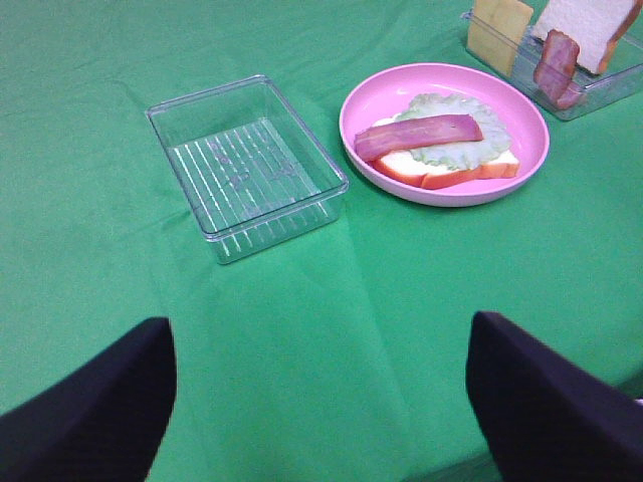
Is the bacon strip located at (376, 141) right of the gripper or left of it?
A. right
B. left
A
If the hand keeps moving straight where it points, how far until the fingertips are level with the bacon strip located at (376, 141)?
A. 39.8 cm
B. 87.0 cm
A
